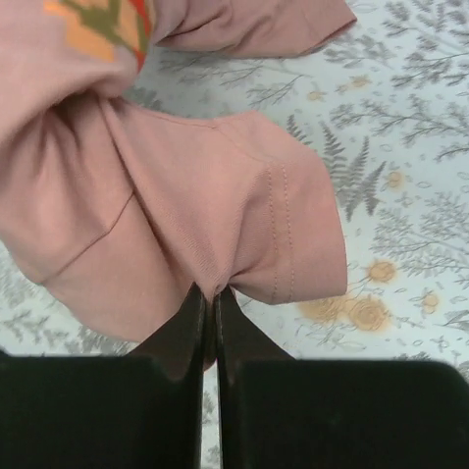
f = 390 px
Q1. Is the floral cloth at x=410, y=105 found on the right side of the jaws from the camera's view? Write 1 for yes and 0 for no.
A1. 1

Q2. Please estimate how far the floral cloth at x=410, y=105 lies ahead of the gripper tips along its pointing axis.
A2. About 8.9 inches

